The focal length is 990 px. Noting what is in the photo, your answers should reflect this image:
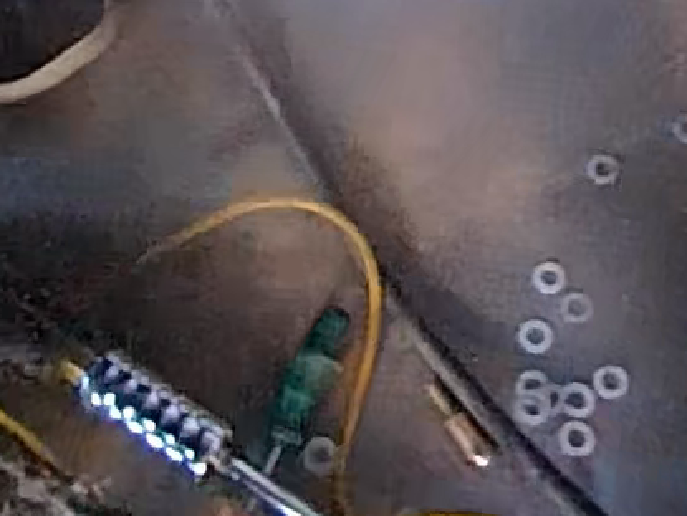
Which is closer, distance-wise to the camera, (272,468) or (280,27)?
(272,468)

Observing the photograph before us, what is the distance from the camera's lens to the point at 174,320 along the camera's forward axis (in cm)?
69.3

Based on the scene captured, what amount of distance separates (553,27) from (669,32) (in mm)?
90

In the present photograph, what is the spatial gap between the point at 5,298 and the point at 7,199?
82mm

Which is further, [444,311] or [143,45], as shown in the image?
[143,45]

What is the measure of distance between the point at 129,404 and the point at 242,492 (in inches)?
3.66

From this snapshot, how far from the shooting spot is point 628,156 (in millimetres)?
726

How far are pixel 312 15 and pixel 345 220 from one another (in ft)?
0.60

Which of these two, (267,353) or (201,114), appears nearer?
(267,353)

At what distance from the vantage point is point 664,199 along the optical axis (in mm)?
709

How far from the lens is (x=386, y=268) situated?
70.5 cm

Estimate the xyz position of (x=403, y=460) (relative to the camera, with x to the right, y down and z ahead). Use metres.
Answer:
(0.040, 0.135, 0.660)

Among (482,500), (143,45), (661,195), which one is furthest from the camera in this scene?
(143,45)

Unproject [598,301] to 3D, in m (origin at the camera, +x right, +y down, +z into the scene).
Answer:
(0.178, 0.031, 0.685)

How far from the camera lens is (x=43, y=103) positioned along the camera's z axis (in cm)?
77.2

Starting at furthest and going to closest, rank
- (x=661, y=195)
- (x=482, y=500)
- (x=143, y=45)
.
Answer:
1. (x=143, y=45)
2. (x=661, y=195)
3. (x=482, y=500)

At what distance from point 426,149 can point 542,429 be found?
0.23 meters

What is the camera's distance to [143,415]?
25.52 inches

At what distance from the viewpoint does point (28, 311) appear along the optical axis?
69.1 cm

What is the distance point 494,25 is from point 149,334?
35.8 cm

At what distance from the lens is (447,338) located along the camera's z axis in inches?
26.83

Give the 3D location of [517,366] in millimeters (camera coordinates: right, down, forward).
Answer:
(118, 74, 670)

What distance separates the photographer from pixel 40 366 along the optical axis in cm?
67.5
